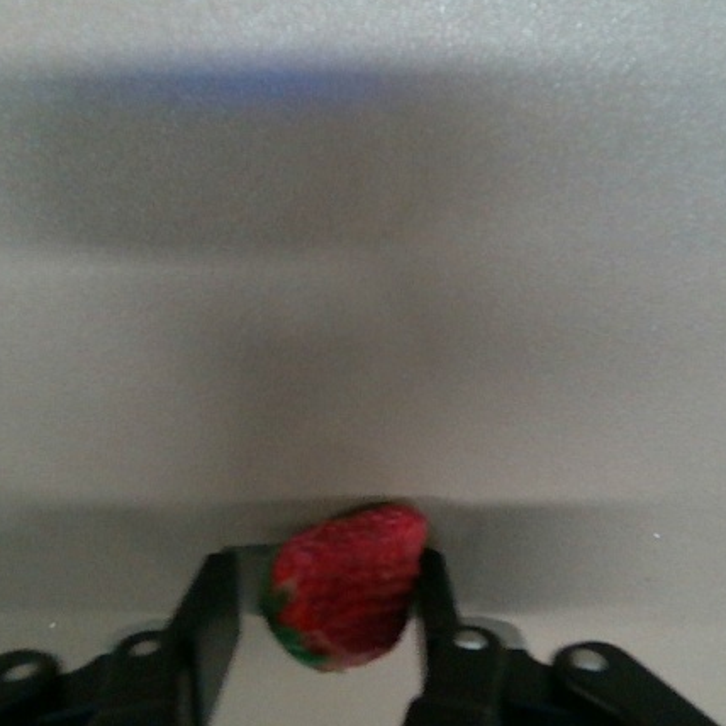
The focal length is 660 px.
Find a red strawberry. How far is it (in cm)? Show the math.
Location: (340, 592)
Edges: (321, 669), (359, 509)
Size in pixels = √((359 - 321)² + (669 - 509)²) = 164 px
Actual size ≈ 3.6 cm
Depth = focal length × actual size / size in pixels = 660 × 3.6 / 164 = 14.5 cm
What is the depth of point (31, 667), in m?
0.11
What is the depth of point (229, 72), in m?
0.12
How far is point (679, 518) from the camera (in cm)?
15.0
